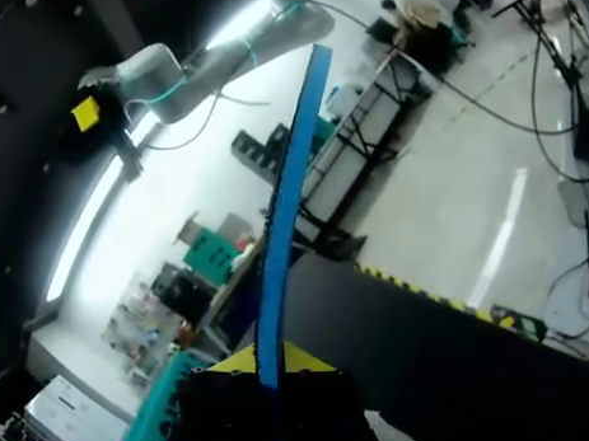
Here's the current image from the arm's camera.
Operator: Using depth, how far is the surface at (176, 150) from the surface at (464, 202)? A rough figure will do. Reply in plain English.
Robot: Roughly 2.9 meters in a straight line.
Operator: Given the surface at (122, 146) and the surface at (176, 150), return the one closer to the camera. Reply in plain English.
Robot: The nearer one is the surface at (122, 146).
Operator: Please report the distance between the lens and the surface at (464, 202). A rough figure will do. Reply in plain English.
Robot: 1.4 meters, roughly.
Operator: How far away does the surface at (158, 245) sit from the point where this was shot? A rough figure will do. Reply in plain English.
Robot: That's 2.8 meters.
